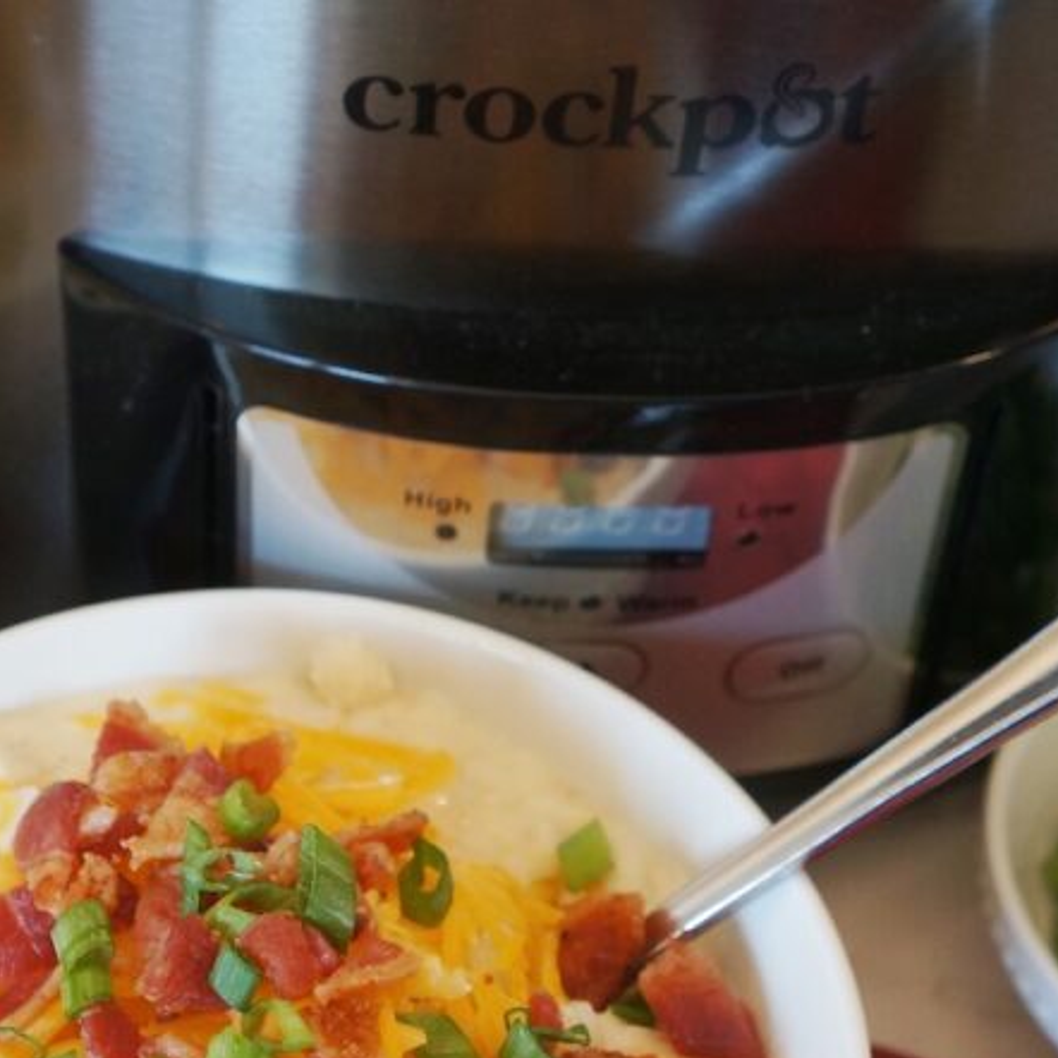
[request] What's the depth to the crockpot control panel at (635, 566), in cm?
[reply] About 52.4 cm.
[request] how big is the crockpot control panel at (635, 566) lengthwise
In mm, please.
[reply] around 104 mm
